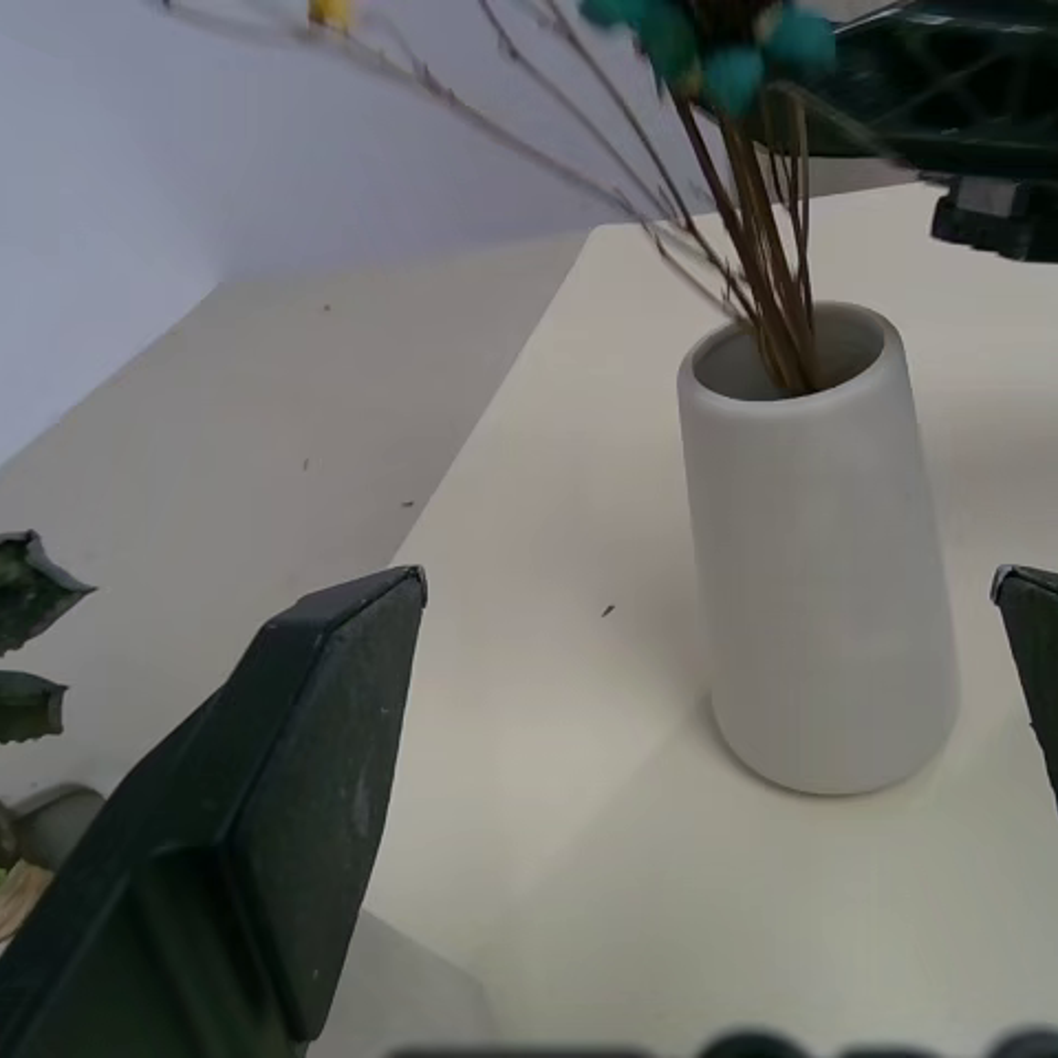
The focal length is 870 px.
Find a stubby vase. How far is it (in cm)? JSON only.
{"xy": [816, 554], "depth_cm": 21.9}
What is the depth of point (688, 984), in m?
0.244
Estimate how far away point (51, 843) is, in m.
0.148
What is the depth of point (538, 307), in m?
0.613
